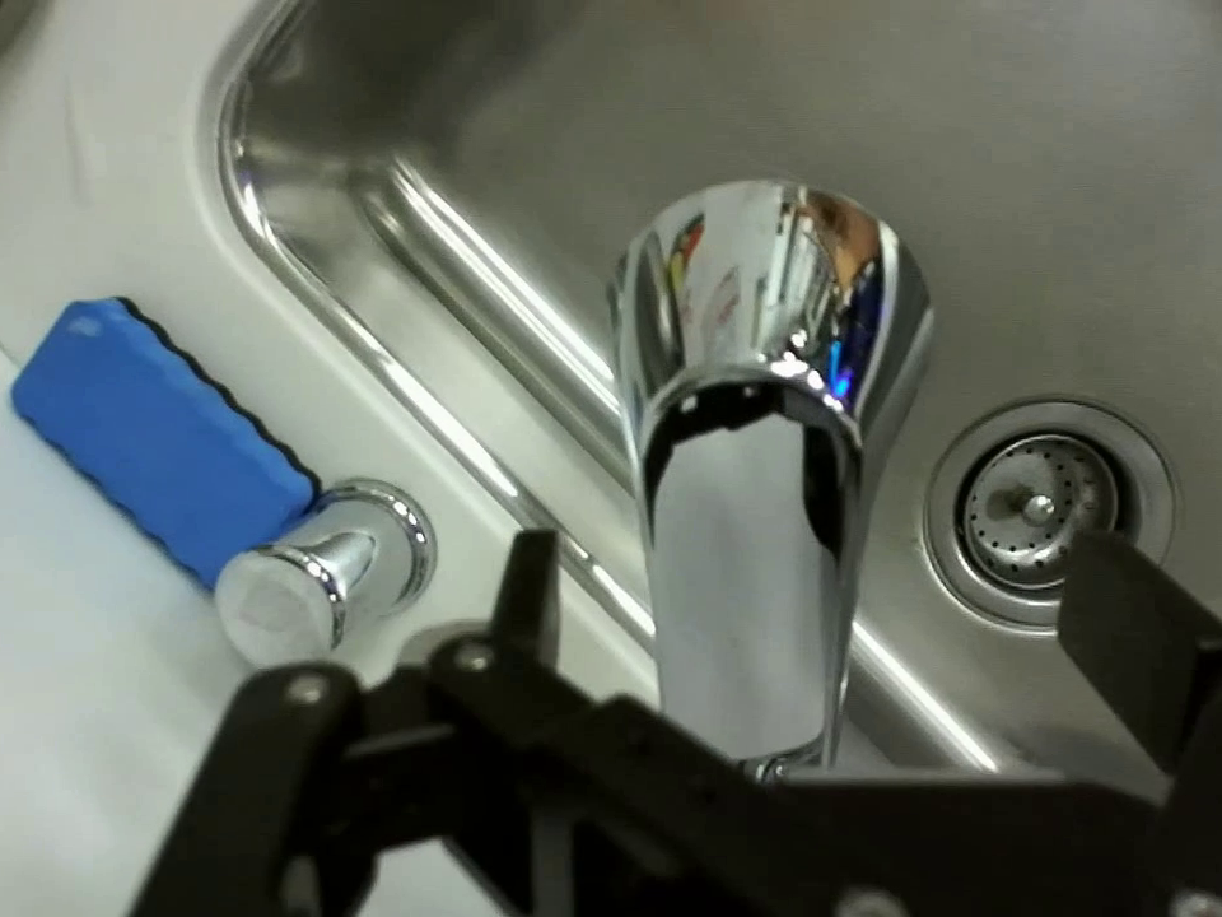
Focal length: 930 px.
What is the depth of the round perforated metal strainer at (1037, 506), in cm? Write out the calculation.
True size ≈ 7.9 cm
Edge pixels: (979, 569), (1092, 447)
Size in the image = √((1092 - 979)² + (569 - 447)²) = 166 px
Distance = focal length · true size / size in the image = 930 · 7.9 / 166 = 44.3 cm
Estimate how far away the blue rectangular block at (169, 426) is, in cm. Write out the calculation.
True size ≈ 5.7 cm
Edge pixels: (107, 494), (212, 381)
Size in the image = √((212 - 107)² + (494 - 381)²) = 154 px
Distance = focal length · true size / size in the image = 930 · 5.7 / 154 = 34.4 cm
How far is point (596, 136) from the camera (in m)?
0.45
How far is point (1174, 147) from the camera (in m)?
0.41
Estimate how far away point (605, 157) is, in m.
0.45
